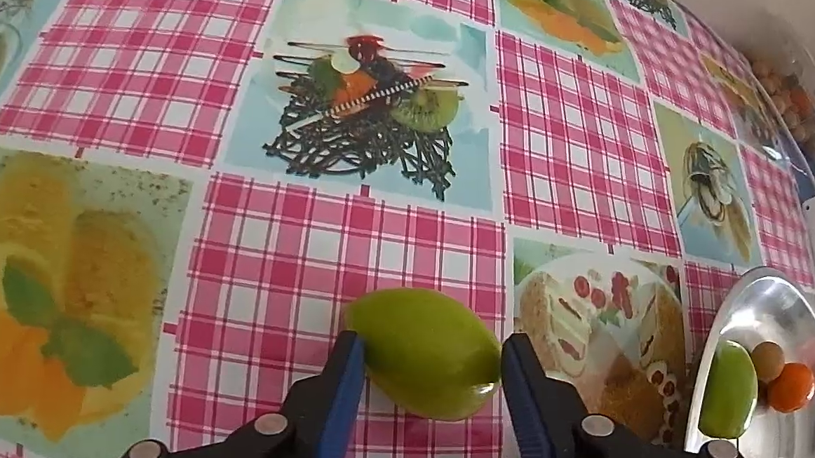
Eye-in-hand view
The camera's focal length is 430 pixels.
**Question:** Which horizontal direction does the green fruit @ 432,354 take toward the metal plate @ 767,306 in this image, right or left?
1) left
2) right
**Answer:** 2) right

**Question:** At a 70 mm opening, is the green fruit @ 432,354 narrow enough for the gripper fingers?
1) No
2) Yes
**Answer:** 2) Yes

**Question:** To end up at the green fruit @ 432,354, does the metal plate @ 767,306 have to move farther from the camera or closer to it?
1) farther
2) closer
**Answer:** 2) closer

